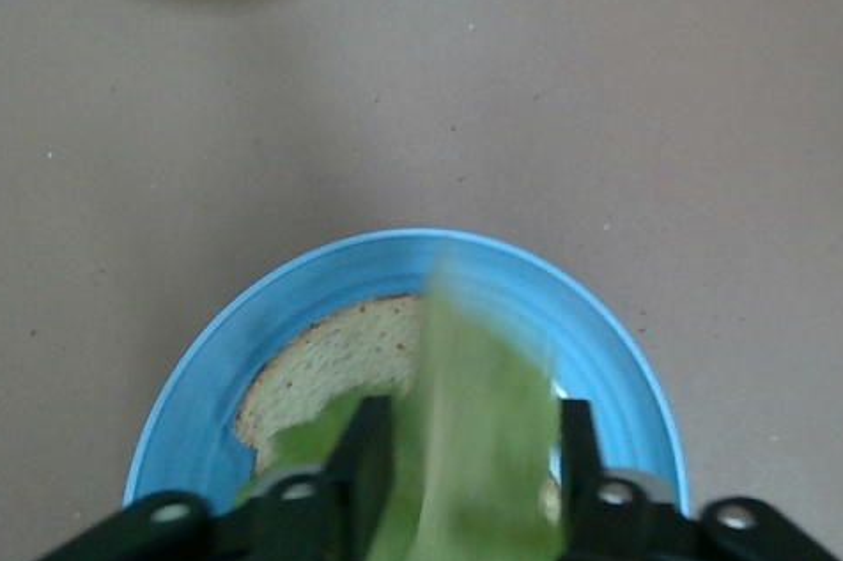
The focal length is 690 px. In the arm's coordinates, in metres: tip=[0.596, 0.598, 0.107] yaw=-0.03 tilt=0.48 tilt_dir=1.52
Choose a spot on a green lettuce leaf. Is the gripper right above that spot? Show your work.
Green lettuce leaf: pixel (477, 420)
Where the gripper would land: (480, 440)
Offset right in the picture ≈ 0.000 m
Offset up in the picture ≈ 0.005 m
Picture right, in the arm's axes = (cos(yaw), sin(yaw)) = (cos(-0.03), sin(-0.03)) = (1.000, -0.030)
Picture up, in the arm's axes = (-sin(yaw), cos(yaw)) = (0.030, 1.000)
Move = offset right × picture right + offset up × picture up = 0.000 × (1.000, -0.030) + 0.005 × (0.030, 1.000) = (0.000, 0.005) m
Target = tip + move = (0.596, 0.598) + (0.000, 0.005) = (0.596, 0.603) m
Length of the move = √(0.000² + 0.005²) = 0.005 m
Lined up (within 0.02 m)? 0.005 < 0.02, so yes
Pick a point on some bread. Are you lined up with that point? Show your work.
Bread: pixel (333, 356)
Where the gripper would land: (480, 440)
Offset right in the picture ≈ -0.058 m
Offset up in the picture ≈ 0.030 m
Picture right, in the arm's axes = (cos(yaw), sin(yaw)) = (cos(-0.03), sin(-0.03)) = (1.000, -0.030)
Picture up, in the arm's axes = (-sin(yaw), cos(yaw)) = (0.030, 1.000)
Move = offset right × picture right + offset up × picture up = -0.058 × (1.000, -0.030) + 0.030 × (0.030, 1.000) = (-0.057, 0.032) m
Target = tip + move = (0.596, 0.598) + (-0.057, 0.032) = (0.539, 0.630) m
Length of the move = √((-0.057)² + 0.032²) = 0.065 m
Lined up (within 0.02 m)? 0.065 ≥ 0.02, so no
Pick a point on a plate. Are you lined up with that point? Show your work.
Plate: pixel (624, 365)
Where the gripper would land: (480, 440)
Offset right in the picture ≈ 0.051 m
Offset up in the picture ≈ 0.027 m
Picture right, in the arm's axes = (cos(yaw), sin(yaw)) = (cos(-0.03), sin(-0.03)) = (1.000, -0.030)
Picture up, in the arm's axes = (-sin(yaw), cos(yaw)) = (0.030, 1.000)
Move = offset right × picture right + offset up × picture up = 0.051 × (1.000, -0.030) + 0.027 × (0.030, 1.000) = (0.052, 0.025) m
Target = tip + move = (0.596, 0.598) + (0.052, 0.025) = (0.648, 0.623) m
Length of the move = √(0.052² + 0.025²) = 0.058 m
Lined up (within 0.02 m)? 0.058 ≥ 0.02, so no
